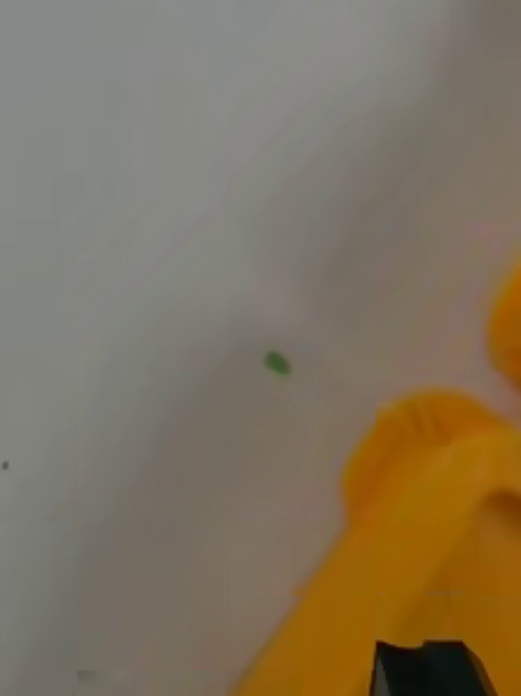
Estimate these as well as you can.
Let me check the distance from the spot at (197,246) to the spot at (487,557).
[A] 87 millimeters [B] 125 millimeters
=> B
Find the distance between the spot at (197,246) and the camera.
[A] 70 millimeters [B] 507 millimeters [C] 135 millimeters [D] 262 millimeters
=> D
For this image, determine the depth of the spot at (19,283).
[A] 260 millimeters [B] 547 millimeters [C] 124 millimeters
=> A
